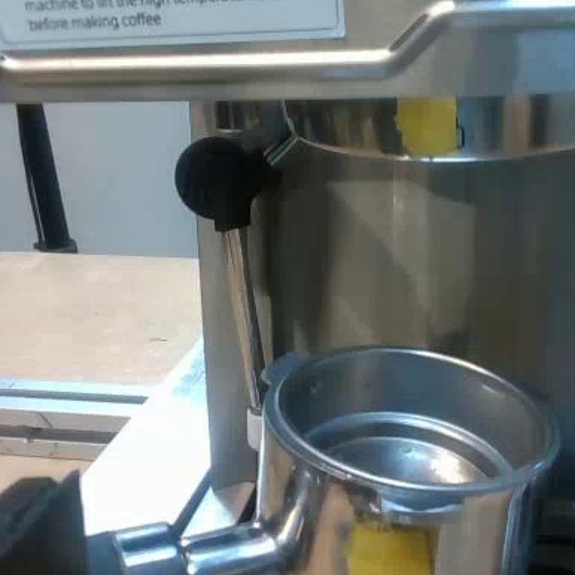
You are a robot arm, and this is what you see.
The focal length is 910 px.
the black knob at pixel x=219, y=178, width Around 2.7 centimeters
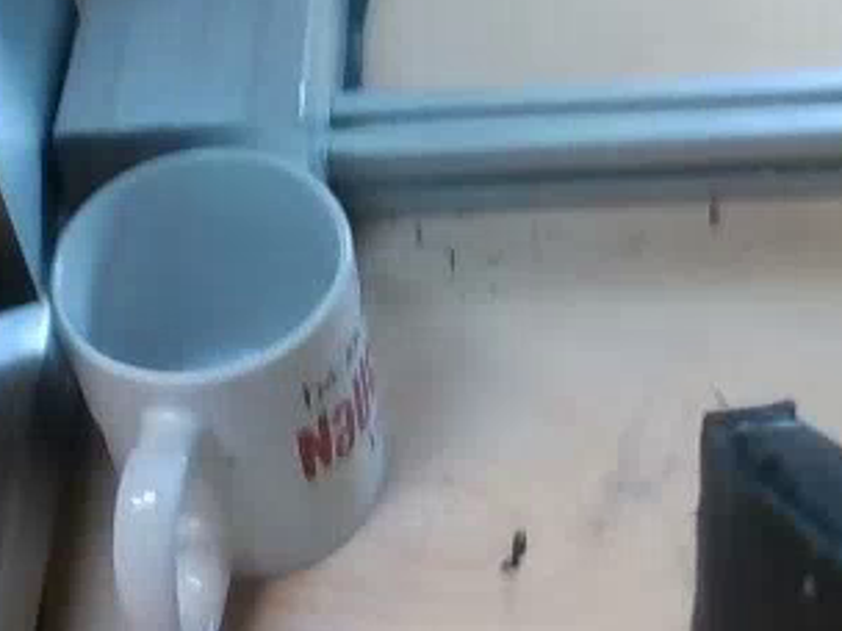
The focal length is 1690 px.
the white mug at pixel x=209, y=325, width Around 7.4 centimeters
